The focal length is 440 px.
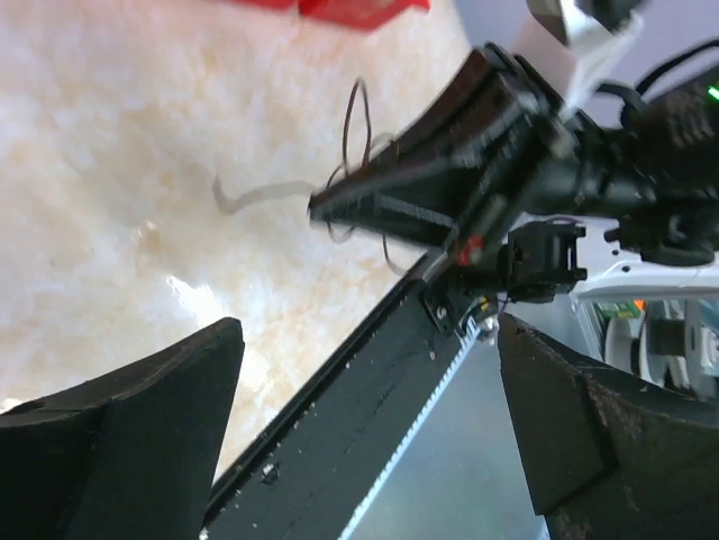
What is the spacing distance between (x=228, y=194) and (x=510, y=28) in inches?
21.27

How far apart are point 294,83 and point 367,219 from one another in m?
0.247

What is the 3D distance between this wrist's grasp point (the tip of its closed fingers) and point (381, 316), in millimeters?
330

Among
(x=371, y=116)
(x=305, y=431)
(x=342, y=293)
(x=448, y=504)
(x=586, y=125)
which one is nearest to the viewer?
(x=586, y=125)

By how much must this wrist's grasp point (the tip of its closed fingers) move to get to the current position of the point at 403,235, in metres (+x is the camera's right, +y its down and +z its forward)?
(0.021, -0.039, 0.099)

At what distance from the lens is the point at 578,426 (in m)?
0.090

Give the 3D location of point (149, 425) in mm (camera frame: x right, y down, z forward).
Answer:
(-43, 31, 87)

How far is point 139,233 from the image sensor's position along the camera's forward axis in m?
0.312

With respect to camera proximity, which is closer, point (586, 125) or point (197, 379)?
point (197, 379)

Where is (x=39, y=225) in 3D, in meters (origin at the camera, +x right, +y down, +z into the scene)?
(-0.204, -0.028, 0.272)

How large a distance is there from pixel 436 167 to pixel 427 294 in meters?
0.320

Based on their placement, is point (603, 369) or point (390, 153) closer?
point (603, 369)

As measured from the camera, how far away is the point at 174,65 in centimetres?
33.9

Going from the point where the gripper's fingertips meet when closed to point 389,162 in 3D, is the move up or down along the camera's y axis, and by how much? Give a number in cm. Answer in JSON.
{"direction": "up", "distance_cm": 7.4}

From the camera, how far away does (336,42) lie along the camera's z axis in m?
0.461

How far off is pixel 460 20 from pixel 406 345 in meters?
0.483

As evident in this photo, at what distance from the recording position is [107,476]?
0.242ft

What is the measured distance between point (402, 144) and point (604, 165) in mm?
113

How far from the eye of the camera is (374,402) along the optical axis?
0.453 metres

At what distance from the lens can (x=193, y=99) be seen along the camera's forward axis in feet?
1.140

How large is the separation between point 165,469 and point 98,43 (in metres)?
0.323

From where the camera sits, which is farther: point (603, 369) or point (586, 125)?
point (586, 125)

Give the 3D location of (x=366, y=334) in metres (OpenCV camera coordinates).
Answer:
(0.002, 0.067, 0.460)

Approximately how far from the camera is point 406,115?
0.534 meters

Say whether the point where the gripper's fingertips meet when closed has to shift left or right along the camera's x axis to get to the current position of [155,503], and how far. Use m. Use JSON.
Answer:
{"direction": "left", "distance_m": 0.044}

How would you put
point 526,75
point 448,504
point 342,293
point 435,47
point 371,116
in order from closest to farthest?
point 526,75
point 342,293
point 371,116
point 448,504
point 435,47

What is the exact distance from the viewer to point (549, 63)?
0.645ft
